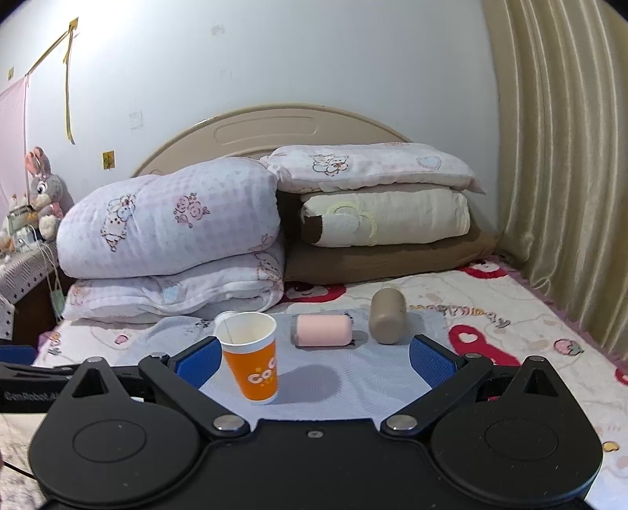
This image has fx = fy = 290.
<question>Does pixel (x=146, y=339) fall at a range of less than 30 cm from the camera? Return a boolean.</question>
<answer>False</answer>
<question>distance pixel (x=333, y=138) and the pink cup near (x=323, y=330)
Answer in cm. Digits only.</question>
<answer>83.2</answer>
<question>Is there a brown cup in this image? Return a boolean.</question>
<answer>True</answer>
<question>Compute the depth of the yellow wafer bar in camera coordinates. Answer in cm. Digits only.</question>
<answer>Not in the image.</answer>
